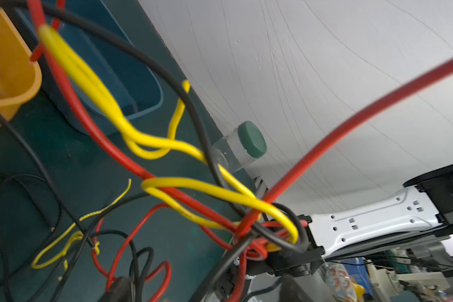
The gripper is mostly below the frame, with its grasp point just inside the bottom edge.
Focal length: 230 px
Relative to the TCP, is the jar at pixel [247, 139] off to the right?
Yes
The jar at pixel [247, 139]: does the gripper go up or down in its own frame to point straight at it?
down
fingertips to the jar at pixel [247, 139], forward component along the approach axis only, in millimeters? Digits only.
386
